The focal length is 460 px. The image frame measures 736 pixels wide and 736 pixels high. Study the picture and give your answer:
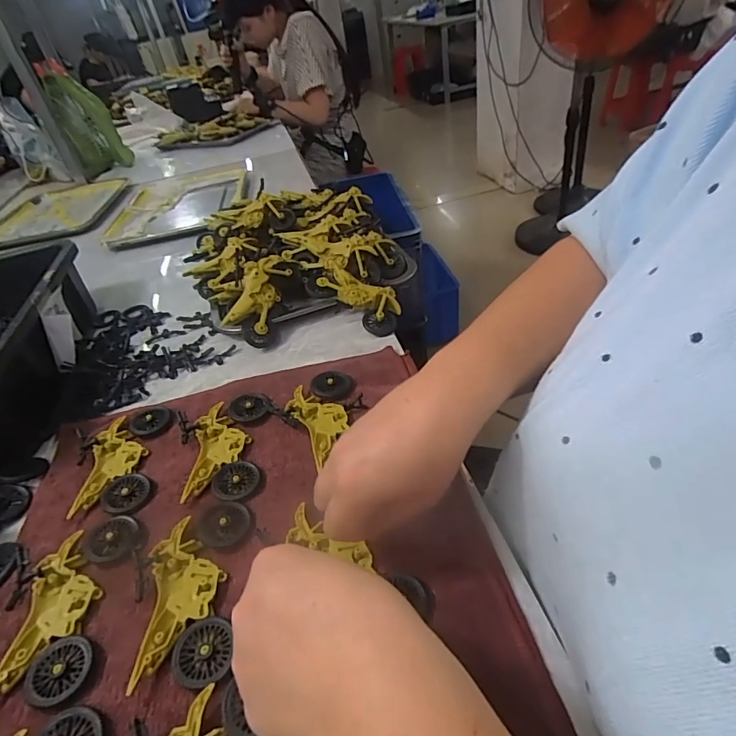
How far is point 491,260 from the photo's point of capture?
2.389 metres

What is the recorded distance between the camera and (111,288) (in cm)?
72.1

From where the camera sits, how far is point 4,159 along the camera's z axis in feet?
5.606

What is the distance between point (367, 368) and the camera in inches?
18.32

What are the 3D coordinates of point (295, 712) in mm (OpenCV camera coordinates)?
(-27, 127, 170)

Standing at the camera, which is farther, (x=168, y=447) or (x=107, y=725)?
(x=168, y=447)

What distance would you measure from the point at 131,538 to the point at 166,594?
0.062 meters

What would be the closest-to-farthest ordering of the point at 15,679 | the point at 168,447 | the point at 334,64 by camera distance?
the point at 15,679
the point at 168,447
the point at 334,64

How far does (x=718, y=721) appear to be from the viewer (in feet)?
0.472

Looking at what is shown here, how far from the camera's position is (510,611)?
26.6cm

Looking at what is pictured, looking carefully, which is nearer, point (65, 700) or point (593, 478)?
point (593, 478)

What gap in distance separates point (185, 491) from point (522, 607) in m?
0.252

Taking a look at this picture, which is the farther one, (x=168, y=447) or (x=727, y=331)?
(x=168, y=447)

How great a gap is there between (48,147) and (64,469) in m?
1.404

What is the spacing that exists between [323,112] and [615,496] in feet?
6.089

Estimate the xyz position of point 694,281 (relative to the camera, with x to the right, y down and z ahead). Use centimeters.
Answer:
(13.5, -3.6, 19.1)

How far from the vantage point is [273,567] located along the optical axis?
20.8 centimetres

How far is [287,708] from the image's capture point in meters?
0.173

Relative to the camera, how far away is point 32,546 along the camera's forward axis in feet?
1.162

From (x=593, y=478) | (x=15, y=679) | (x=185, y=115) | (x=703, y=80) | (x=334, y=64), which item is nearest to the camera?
(x=593, y=478)

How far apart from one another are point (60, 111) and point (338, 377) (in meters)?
1.408

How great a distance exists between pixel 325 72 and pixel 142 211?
97.5 centimetres

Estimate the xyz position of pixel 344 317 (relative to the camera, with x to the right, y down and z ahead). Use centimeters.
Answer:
(-2.8, -6.0, 54.8)
